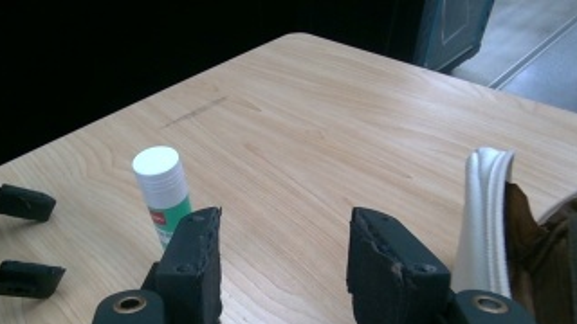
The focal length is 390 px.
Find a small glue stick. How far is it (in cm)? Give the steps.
Location: (157, 166)
Opposite edges: (146, 201), (187, 187)
Apparent span = √((187 - 146)² + (201 - 187)²) = 43 px
Real span ≈ 2.4 cm
Depth = focal length · real span / apparent span = 390 · 2.4 / 43 = 21.8 cm
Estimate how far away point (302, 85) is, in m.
0.46
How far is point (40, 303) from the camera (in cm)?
26.9
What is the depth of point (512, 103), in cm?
39.6
